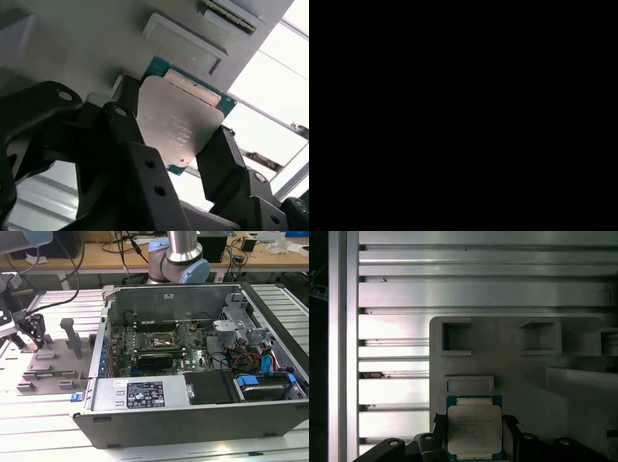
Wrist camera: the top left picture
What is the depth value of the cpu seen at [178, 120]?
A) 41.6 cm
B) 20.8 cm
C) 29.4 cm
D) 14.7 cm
D
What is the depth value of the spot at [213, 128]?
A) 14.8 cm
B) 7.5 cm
A
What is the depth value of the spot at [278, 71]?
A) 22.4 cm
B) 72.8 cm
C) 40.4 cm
A
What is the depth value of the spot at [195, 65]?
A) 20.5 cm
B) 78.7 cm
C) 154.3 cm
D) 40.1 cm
A
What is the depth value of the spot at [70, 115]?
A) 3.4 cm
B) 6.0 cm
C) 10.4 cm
C
